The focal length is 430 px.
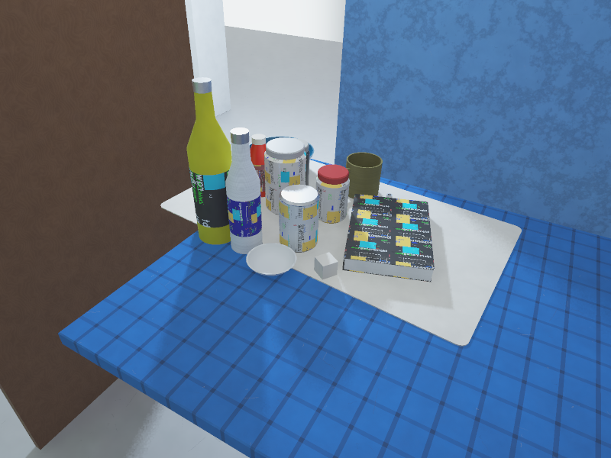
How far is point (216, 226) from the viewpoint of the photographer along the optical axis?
81.2 centimetres

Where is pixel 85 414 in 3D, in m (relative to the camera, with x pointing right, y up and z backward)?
(-0.626, -0.528, -1.235)

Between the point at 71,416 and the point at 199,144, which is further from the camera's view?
the point at 71,416

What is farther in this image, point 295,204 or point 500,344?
point 295,204

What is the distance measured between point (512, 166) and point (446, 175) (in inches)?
6.99

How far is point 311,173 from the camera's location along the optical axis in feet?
3.563

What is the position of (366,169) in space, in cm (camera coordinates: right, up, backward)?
(13.3, 12.8, -94.1)

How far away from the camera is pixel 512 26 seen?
1013mm

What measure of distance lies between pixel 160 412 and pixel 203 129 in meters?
0.903

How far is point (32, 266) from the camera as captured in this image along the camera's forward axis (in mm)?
971

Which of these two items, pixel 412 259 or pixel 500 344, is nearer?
pixel 500 344

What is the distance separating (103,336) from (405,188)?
0.717 metres

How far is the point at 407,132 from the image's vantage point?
1266 mm

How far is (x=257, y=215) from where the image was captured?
0.780 metres

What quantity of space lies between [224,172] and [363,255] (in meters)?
0.285

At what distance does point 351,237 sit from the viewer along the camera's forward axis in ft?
2.682

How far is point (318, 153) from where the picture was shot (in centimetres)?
269.4
